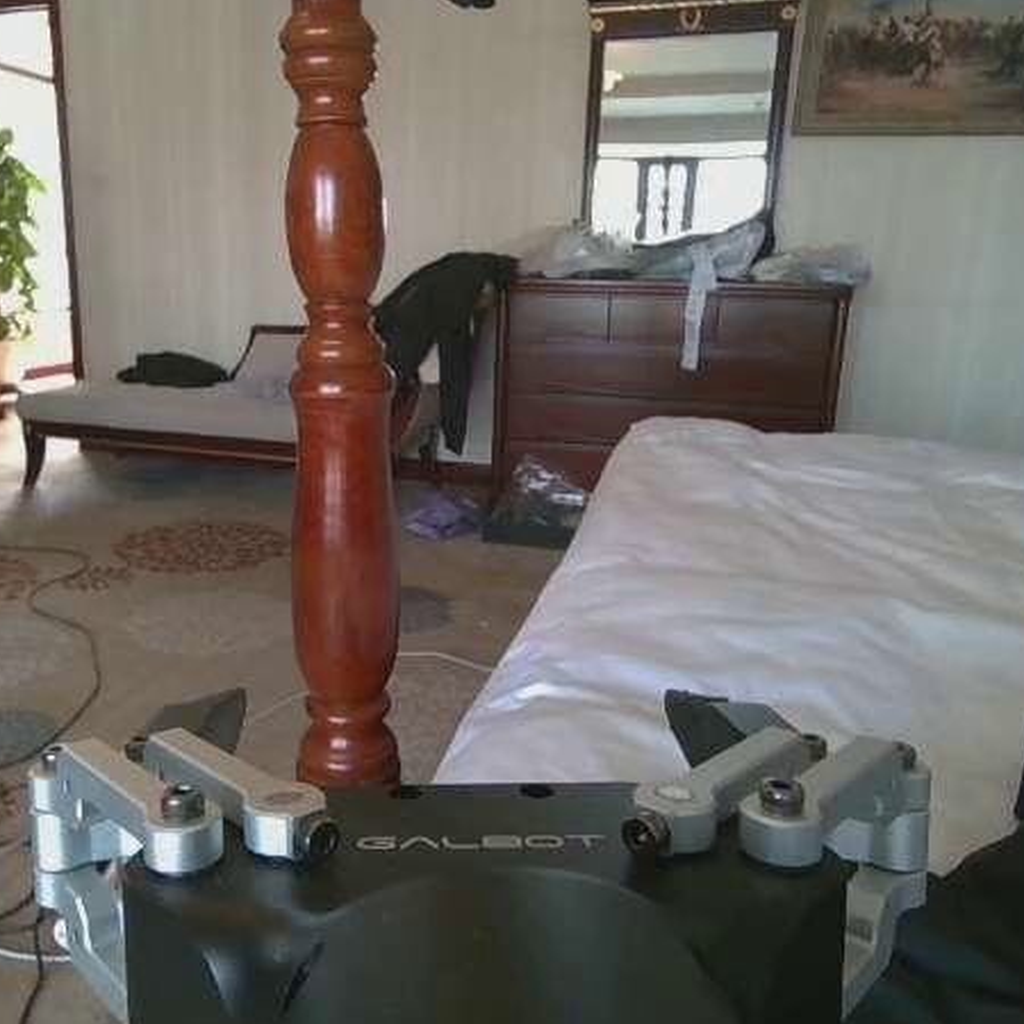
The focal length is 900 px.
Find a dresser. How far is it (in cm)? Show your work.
Pixel: (590, 351)
Endpoints: (497, 384), (838, 384)
Size in the image = 838 - 497 = 341 px
Physical size: about 114.4 cm
Distance = focal length * physical size / size in the image = 900 * 114.4 / 341 = 301.9 cm
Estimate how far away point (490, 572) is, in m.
2.80
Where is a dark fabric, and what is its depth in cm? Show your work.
Pixel: (160, 369)
Endpoints: (136, 366), (226, 374)
Size in the image = sqrt((226 - 136)^2 + (374 - 366)^2) = 90 px
Physical size: about 40.5 cm
Distance = focal length * physical size / size in the image = 900 * 40.5 / 90 = 405.0 cm
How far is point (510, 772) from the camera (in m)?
0.55
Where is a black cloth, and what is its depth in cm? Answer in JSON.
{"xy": [428, 308], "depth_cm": 295.6}
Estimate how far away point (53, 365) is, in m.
5.48
